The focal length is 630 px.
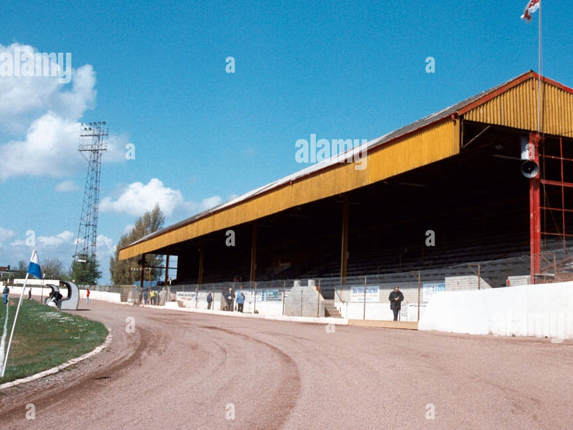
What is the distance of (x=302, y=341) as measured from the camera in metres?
18.0

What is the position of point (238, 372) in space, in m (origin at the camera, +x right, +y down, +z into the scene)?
(-0.84, 2.80, 11.56)

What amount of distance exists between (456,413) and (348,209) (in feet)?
116

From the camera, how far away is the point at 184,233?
56.4 m

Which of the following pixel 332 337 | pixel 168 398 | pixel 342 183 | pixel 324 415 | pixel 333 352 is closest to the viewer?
pixel 324 415

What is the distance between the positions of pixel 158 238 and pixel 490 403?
5808cm

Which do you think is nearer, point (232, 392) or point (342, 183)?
point (232, 392)

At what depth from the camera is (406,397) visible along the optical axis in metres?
8.63

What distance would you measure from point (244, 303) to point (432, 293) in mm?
20395

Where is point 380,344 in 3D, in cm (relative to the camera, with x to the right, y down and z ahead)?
(247, 337, 1662)

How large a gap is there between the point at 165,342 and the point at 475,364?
9.65 m

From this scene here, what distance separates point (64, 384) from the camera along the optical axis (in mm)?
10620

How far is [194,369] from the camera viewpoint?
12.1 m

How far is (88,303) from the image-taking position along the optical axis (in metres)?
61.1

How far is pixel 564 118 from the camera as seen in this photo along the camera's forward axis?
26692mm

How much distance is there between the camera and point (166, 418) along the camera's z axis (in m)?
7.53

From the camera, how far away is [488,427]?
6783 millimetres

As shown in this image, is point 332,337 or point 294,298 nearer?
point 332,337

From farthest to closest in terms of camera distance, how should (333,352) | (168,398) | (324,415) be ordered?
(333,352)
(168,398)
(324,415)

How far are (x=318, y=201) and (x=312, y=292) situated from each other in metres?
5.40

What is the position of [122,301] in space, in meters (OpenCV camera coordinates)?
(-18.52, 9.69, 74.07)

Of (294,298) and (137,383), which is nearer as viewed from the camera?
(137,383)

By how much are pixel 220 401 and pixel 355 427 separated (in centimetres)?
233
